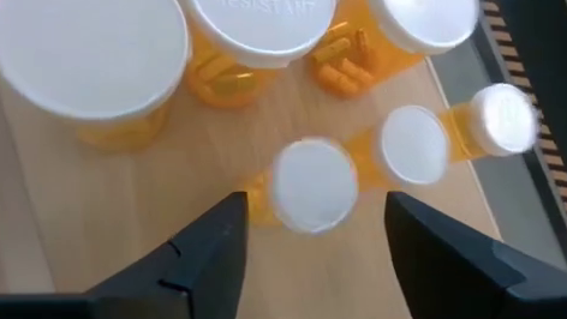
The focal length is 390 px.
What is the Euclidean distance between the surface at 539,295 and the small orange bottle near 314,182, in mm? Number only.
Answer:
62
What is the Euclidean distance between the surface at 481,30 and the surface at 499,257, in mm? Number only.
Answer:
1579
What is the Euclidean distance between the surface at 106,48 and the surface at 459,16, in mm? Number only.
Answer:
113
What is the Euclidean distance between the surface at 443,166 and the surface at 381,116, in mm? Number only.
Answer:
72
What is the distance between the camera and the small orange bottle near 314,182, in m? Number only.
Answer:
0.108
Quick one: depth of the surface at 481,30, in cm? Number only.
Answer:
140.3
